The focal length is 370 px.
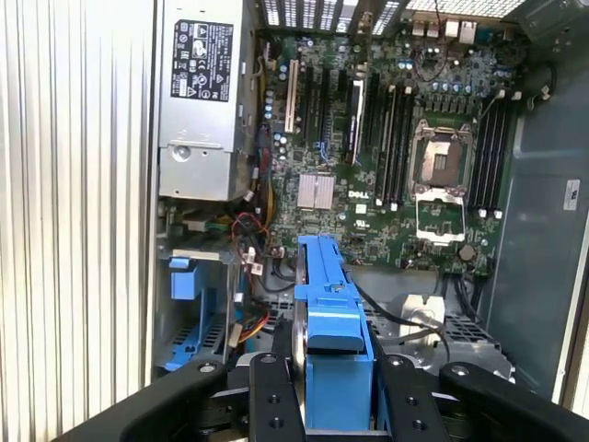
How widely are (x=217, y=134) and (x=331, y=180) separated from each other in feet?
0.619

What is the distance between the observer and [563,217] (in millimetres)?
373

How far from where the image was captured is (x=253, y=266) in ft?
1.454

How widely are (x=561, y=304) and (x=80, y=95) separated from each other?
2.048ft

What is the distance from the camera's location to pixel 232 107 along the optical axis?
0.319m

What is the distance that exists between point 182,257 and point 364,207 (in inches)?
9.67

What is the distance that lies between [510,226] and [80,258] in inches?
23.29

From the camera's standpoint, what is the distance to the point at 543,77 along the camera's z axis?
0.426 m

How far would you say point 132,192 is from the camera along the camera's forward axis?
510 millimetres

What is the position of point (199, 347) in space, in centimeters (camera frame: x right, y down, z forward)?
(-10.3, 13.1, 39.3)

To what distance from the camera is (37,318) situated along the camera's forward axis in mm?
532

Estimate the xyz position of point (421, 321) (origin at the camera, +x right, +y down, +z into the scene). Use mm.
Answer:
(144, 109, 413)

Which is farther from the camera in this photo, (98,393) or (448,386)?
(98,393)

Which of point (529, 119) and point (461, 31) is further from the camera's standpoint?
point (529, 119)

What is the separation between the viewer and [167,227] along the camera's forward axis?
0.354m

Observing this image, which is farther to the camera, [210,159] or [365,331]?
[210,159]

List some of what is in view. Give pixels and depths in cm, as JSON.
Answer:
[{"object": "disk", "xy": [331, 322], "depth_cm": 11.5}, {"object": "motherboard", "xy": [405, 138], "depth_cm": 46.5}, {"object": "power-supply box", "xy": [203, 102], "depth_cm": 31.8}]

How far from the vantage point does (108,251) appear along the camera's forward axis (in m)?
0.520
